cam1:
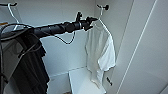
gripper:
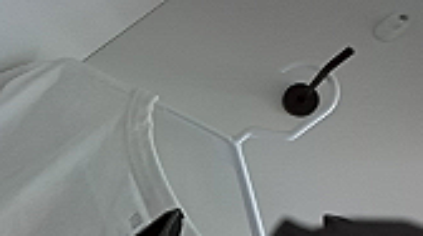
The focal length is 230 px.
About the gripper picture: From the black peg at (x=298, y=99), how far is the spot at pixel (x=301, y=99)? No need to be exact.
3 millimeters
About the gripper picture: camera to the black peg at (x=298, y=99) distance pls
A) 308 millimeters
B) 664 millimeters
A)
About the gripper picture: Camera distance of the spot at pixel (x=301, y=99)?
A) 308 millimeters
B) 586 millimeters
A)
